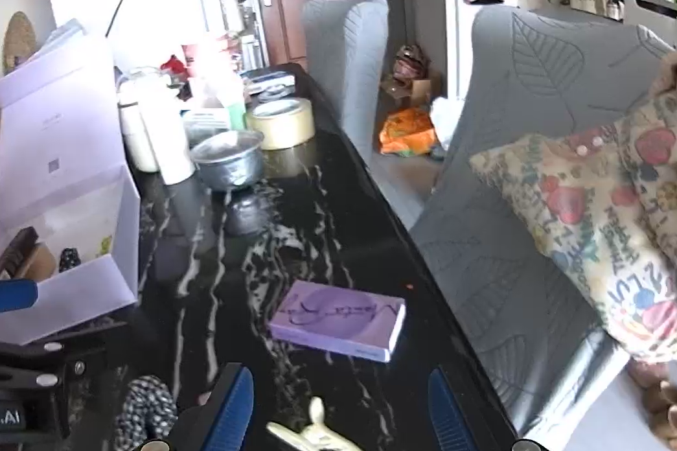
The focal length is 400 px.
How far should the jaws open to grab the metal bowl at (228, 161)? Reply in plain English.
About 7.8 cm.

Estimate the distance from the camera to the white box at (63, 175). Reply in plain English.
The camera is 44.4 cm from the white box at (63, 175).

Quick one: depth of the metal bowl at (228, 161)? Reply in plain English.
43.7 cm, roughly.

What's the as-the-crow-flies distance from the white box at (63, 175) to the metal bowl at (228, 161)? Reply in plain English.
It's about 25.3 cm.

